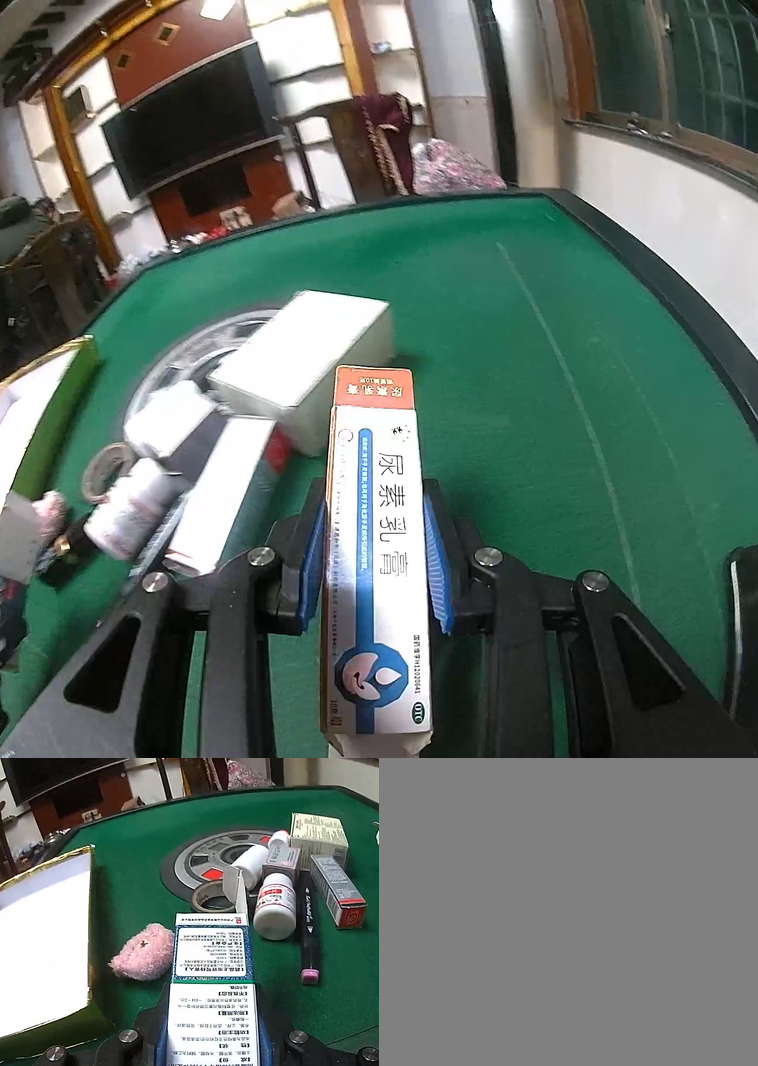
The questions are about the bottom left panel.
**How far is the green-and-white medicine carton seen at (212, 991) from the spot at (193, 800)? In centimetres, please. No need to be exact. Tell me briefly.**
Estimated: 64 cm.

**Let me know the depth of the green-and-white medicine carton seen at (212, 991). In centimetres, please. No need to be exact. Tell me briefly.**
Somewhere near 10 cm.

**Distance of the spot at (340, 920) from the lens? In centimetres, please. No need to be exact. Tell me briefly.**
19 cm from the camera.

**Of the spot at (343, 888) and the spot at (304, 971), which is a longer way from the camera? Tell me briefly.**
The spot at (343, 888) is further.

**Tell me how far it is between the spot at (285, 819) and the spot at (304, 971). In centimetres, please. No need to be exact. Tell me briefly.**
35 cm or so.

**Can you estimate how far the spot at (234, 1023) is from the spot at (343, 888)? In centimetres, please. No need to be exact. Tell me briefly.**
Roughly 18 cm in a straight line.

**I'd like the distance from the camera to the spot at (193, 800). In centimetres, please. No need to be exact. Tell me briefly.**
Roughly 63 cm from the viewpoint.

